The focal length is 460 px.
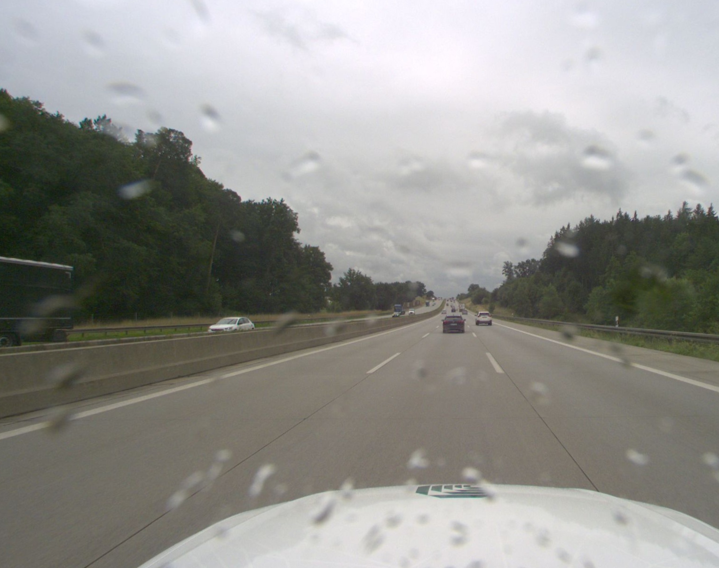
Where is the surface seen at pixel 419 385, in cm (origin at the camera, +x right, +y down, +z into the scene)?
(134, 217, 962)

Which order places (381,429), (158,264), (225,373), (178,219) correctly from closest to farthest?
(381,429)
(225,373)
(158,264)
(178,219)

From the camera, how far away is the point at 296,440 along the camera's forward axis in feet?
18.9

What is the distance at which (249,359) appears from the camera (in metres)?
16.8

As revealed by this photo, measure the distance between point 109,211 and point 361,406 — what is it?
67.4 meters

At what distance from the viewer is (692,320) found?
4087cm

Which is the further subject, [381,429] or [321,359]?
[321,359]

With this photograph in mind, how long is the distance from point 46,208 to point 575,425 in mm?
64854

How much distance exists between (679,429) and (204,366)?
12.4 metres

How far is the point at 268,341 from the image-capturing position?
18.6m

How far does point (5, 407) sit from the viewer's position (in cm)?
856

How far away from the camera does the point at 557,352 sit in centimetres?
1597

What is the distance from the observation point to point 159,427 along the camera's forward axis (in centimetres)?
692

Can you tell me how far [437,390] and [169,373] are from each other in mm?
7222

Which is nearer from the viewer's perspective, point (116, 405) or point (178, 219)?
point (116, 405)

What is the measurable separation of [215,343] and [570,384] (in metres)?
10.6

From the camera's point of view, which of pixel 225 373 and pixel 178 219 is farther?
pixel 178 219

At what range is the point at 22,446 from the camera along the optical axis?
20.8 ft

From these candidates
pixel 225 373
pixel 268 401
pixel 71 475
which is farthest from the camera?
pixel 225 373

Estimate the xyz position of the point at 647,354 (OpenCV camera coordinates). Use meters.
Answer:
(10.19, 2.46, 14.38)

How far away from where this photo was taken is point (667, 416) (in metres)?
5.77

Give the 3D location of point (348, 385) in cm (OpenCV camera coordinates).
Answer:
(-16, 220, 1010)

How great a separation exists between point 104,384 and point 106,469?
6045 mm
